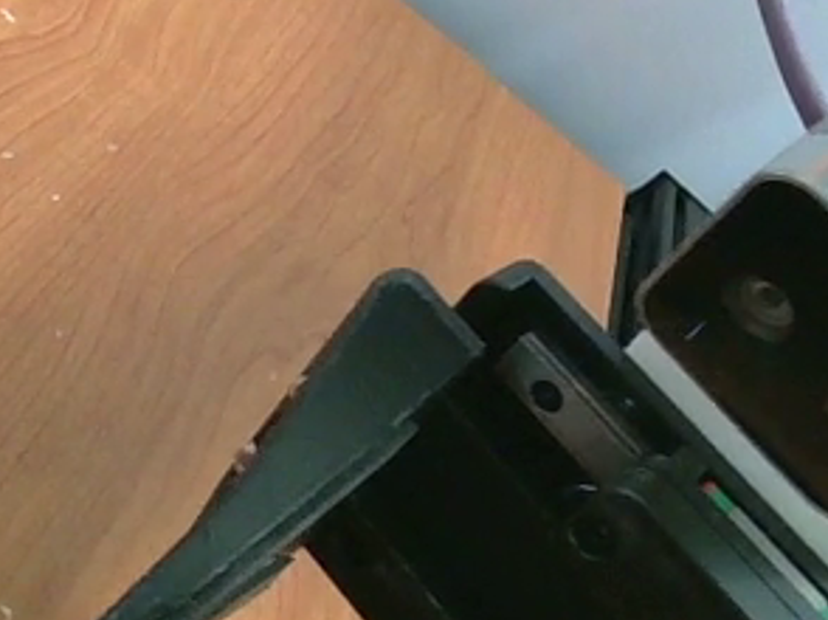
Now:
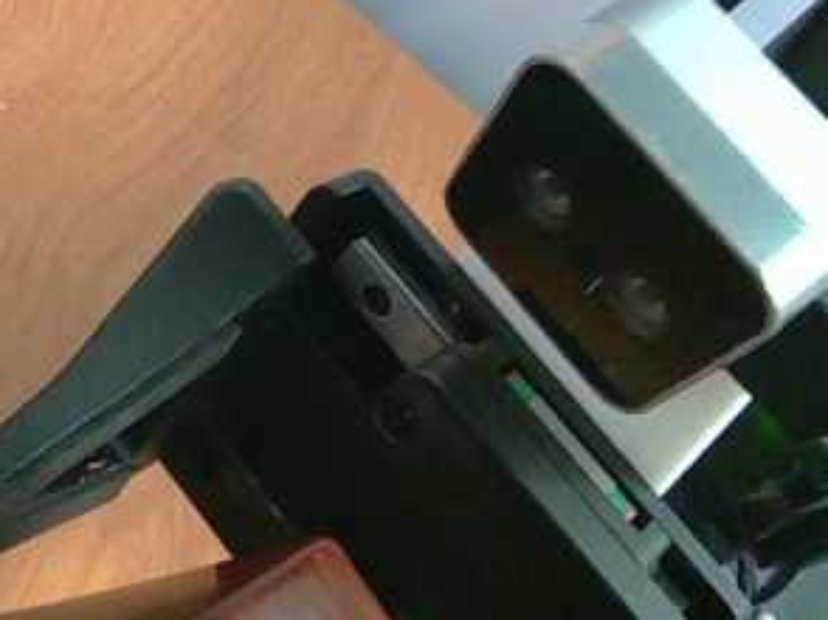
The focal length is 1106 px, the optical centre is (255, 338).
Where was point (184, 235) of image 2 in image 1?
[349, 327]
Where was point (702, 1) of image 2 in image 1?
out of view
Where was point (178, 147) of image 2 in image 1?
[283, 187]
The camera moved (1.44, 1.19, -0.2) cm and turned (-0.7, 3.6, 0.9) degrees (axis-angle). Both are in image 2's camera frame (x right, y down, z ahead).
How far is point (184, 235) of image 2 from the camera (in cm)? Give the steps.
Match in image 1: (349, 327)
Lens distortion: small
Corrected for the turn = (349, 327) rotated by (0.7, -3.6, -0.9) degrees = (279, 313)
Shift in x = 279 - 184 = 95 px
Pixels from centre = 279 - 255 = 24 px
Depth = (focal length * move right - pixels from centre * move ahead) / shift = (1106 * 1.44 - 24 * (-0.2)) / 95 = (1592.64 - (-4.8)) / 95 = 1597.44 / 95 = 16.8 cm
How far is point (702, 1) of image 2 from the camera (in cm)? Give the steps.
Match in image 1: out of view, so can't triangulate
Depth: about 12.8 cm
